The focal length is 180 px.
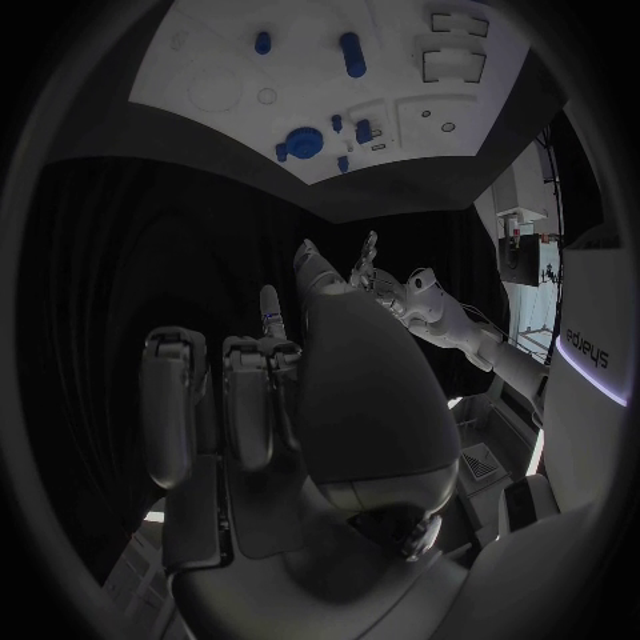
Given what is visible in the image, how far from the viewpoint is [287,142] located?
22.8 cm

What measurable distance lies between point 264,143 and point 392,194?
411 millimetres

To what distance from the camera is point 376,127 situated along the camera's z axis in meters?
0.20

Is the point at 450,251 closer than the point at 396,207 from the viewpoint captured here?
No

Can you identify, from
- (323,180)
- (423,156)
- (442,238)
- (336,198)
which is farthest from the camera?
(442,238)

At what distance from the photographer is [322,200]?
1.722 feet

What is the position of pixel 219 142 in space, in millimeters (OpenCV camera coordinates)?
(-150, -222, 202)

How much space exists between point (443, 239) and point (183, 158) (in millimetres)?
1406

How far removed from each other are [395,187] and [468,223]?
1.06 m

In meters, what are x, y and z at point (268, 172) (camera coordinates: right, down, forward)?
(-0.101, -0.255, 0.330)

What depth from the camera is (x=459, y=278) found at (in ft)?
3.45

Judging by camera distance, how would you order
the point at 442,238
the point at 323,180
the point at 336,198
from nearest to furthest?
the point at 323,180 → the point at 336,198 → the point at 442,238

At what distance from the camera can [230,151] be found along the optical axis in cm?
23.1

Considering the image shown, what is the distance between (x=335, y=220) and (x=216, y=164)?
0.59m

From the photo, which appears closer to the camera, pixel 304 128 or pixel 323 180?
pixel 304 128

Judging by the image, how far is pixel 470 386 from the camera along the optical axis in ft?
3.72

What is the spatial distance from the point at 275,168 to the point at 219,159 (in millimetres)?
119

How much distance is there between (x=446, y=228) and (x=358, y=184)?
1.01 metres

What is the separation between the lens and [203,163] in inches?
9.33

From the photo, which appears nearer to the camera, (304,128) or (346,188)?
(304,128)

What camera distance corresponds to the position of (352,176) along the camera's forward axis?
37.8 cm

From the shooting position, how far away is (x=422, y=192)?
0.44m

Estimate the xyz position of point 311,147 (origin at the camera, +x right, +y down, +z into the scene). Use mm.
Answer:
(-7, -225, 241)
